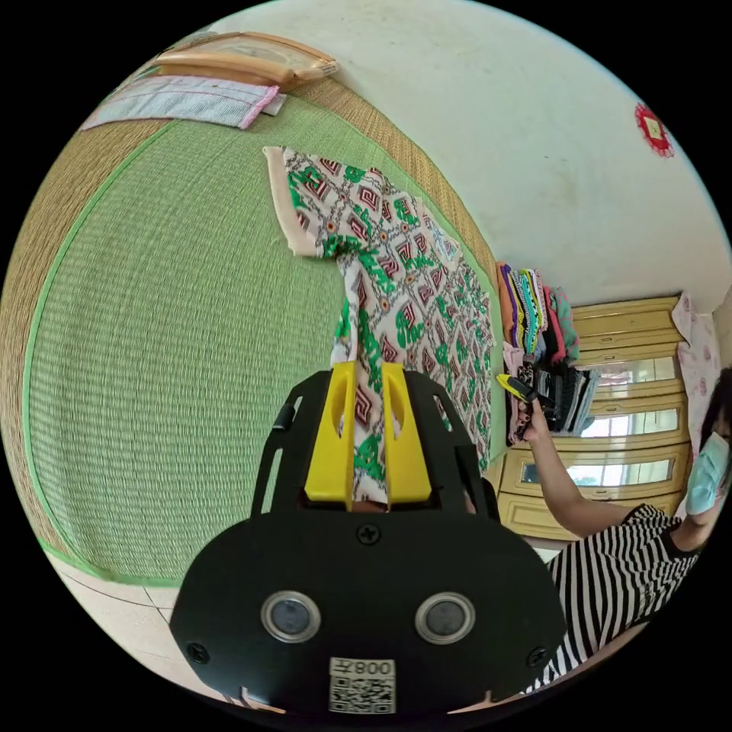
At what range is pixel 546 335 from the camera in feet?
2.950

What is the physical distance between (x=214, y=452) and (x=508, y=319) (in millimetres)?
974

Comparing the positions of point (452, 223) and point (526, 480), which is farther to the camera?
point (526, 480)

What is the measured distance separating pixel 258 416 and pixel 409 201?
413 mm

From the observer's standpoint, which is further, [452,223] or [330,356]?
[452,223]

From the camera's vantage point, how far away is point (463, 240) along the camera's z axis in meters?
0.519

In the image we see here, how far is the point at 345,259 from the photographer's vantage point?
0.209m

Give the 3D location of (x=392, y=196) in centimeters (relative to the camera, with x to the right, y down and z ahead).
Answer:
(3.7, -29.7, 28.4)

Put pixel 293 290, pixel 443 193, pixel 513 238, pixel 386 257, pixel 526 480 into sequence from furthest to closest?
pixel 526 480
pixel 513 238
pixel 443 193
pixel 386 257
pixel 293 290

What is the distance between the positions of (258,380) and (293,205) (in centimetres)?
17.0

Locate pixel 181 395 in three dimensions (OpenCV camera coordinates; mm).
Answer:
(-125, 14, 109)

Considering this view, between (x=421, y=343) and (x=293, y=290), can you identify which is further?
(x=421, y=343)

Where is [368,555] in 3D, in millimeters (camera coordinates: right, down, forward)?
(0, 45, 42)

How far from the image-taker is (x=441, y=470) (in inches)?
2.66

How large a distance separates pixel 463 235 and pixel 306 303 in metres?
0.586

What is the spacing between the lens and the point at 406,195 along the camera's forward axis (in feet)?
1.003

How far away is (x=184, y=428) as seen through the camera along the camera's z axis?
0.107 meters

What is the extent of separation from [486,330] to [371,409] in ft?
1.595

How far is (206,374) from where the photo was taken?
0.122 m

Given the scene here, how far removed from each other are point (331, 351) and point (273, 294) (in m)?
0.073

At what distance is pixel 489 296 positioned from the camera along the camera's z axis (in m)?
0.656

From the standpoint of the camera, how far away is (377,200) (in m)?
0.246

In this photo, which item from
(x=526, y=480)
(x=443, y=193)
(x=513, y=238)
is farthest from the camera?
(x=526, y=480)
